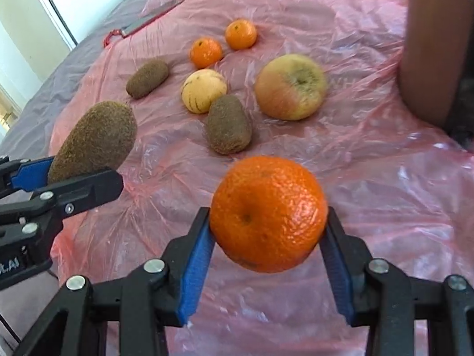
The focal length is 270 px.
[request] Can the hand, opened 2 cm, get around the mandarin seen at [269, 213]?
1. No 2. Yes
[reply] 1.
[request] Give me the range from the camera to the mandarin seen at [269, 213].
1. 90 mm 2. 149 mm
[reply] 1.
